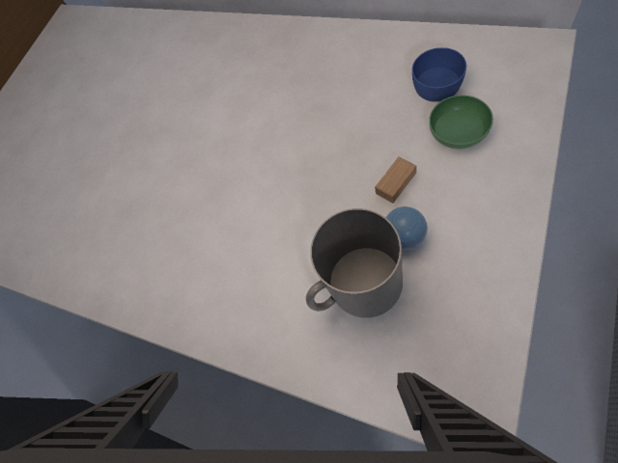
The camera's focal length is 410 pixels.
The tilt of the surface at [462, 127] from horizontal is 0°.
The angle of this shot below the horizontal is 63°.
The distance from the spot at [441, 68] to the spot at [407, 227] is 30.8 centimetres.
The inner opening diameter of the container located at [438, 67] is 7.4 centimetres.
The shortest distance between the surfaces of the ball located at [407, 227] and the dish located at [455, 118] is 11.5 centimetres.
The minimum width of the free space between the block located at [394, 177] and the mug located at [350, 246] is 7.1 centimetres.
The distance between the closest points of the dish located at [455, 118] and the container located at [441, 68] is 1.1 centimetres.
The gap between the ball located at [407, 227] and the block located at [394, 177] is 2.4 centimetres.
